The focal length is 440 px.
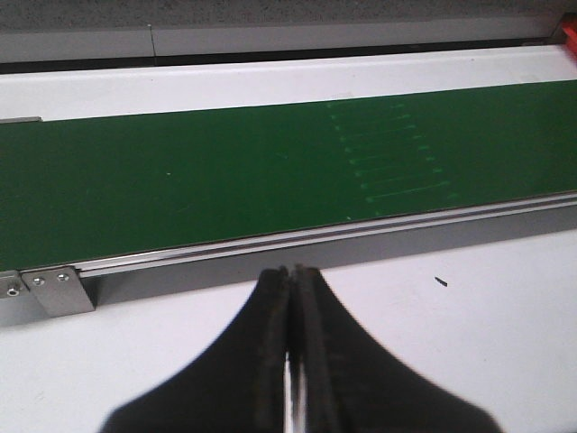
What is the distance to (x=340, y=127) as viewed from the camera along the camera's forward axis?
0.423 meters

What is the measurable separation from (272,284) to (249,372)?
0.038 m

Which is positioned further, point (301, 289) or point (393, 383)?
point (301, 289)

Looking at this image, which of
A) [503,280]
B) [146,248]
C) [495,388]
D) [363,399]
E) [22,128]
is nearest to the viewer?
[363,399]

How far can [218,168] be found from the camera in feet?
1.237

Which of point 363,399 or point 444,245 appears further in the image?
point 444,245

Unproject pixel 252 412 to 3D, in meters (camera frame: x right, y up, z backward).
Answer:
(-0.005, -0.029, -0.060)

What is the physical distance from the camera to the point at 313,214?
35.5cm

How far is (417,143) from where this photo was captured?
417mm

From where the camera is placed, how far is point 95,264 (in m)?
0.315

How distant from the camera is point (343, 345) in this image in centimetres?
8.0

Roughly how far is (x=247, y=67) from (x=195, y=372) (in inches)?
21.43

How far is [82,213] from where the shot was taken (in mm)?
336

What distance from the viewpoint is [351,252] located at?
1.376 ft

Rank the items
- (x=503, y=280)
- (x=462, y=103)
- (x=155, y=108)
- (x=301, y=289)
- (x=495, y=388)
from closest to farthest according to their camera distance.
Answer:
1. (x=301, y=289)
2. (x=495, y=388)
3. (x=503, y=280)
4. (x=462, y=103)
5. (x=155, y=108)

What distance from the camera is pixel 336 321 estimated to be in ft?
0.293

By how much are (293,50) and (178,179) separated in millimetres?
310

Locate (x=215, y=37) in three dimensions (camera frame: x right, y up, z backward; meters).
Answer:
(-0.091, 0.198, -0.553)

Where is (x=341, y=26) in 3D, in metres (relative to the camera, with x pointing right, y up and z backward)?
(0.067, 0.220, -0.576)

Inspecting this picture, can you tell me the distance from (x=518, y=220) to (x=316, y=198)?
0.779 feet

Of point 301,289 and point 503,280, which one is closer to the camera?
point 301,289

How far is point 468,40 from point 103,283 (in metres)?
0.585

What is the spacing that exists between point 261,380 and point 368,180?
325 millimetres
